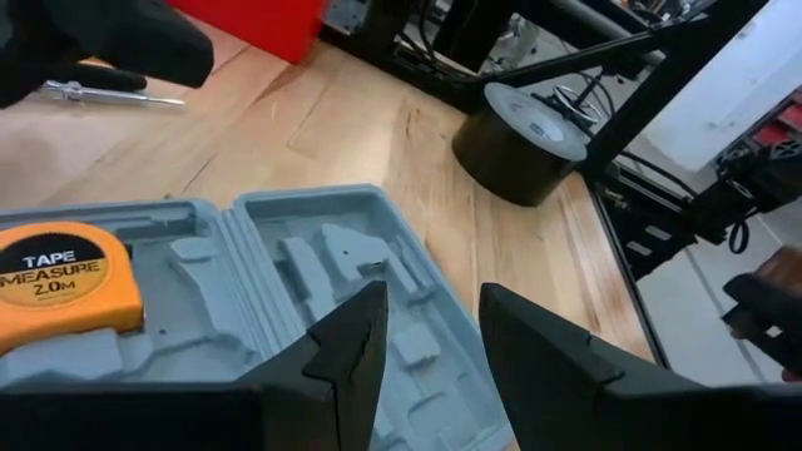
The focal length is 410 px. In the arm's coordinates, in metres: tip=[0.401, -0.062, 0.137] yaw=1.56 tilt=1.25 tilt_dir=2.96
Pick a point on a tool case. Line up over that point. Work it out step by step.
Tool case: at (246, 269)
Going straight down, the gripper lands: below the picture
Offset right in the picture ~ -0.053 m
Offset up in the picture ~ 0.090 m
Picture right, in the arm's axes = (cos(yaw), sin(yaw)) = (cos(1.56), sin(1.56)) = (0.011, 1.000)
Picture up, in the arm's axes = (-sin(yaw), cos(yaw)) = (-1.000, 0.011)
Move = offset right * picture right + offset up * picture up = -0.053 * (0.011, 1.000) + 0.090 * (-1.000, 0.011) = (-0.091, -0.052) m
New position = tip + move = (0.401, -0.062) + (-0.091, -0.052) = (0.310, -0.114) m
Length of the move = sqrt((-0.091)**2 + (-0.052)**2) = 0.105 m
Lined up to begin with (within 0.02 m)? 0.105 >= 0.02, so no
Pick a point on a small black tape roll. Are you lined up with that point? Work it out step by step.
Small black tape roll: at (516, 144)
Going straight down, the gripper lands: below the picture
Offset right in the picture ~ 0.151 m
Offset up in the picture ~ 0.306 m
Picture right, in the arm's axes = (cos(yaw), sin(yaw)) = (cos(1.56), sin(1.56)) = (0.011, 1.000)
Picture up, in the arm's axes = (-sin(yaw), cos(yaw)) = (-1.000, 0.011)
Move = offset right * picture right + offset up * picture up = 0.151 * (0.011, 1.000) + 0.306 * (-1.000, 0.011) = (-0.304, 0.154) m
New position = tip + move = (0.401, -0.062) + (-0.304, 0.154) = (0.097, 0.092) m
Length of the move = sqrt((-0.304)**2 + 0.154**2) = 0.341 m
Lined up (within 0.02 m)? 0.341 >= 0.02, so no
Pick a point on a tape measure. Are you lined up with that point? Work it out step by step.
Tape measure: at (68, 283)
Going straight down, the gripper lands: below the picture
Offset right in the picture ~ -0.121 m
Offset up in the picture ~ 0.048 m
Picture right, in the arm's axes = (cos(yaw), sin(yaw)) = (cos(1.56), sin(1.56)) = (0.011, 1.000)
Picture up, in the arm's axes = (-sin(yaw), cos(yaw)) = (-1.000, 0.011)
Move = offset right * picture right + offset up * picture up = -0.121 * (0.011, 1.000) + 0.048 * (-1.000, 0.011) = (-0.049, -0.120) m
New position = tip + move = (0.401, -0.062) + (-0.049, -0.120) = (0.352, -0.182) m
Length of the move = sqrt((-0.049)**2 + (-0.120)**2) = 0.130 m
Lined up (within 0.02 m)? 0.130 >= 0.02, so no
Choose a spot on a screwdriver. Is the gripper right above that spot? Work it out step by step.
Screwdriver: at (65, 92)
Going straight down, the gripper lands: below the picture
Offset right in the picture ~ -0.206 m
Offset up in the picture ~ 0.201 m
Picture right, in the arm's axes = (cos(yaw), sin(yaw)) = (cos(1.56), sin(1.56)) = (0.011, 1.000)
Picture up, in the arm's axes = (-sin(yaw), cos(yaw)) = (-1.000, 0.011)
Move = offset right * picture right + offset up * picture up = -0.206 * (0.011, 1.000) + 0.201 * (-1.000, 0.011) = (-0.203, -0.204) m
New position = tip + move = (0.401, -0.062) + (-0.203, -0.204) = (0.198, -0.266) m
Length of the move = sqrt((-0.203)**2 + (-0.204)**2) = 0.288 m
Lined up (within 0.02 m)? 0.288 >= 0.02, so no
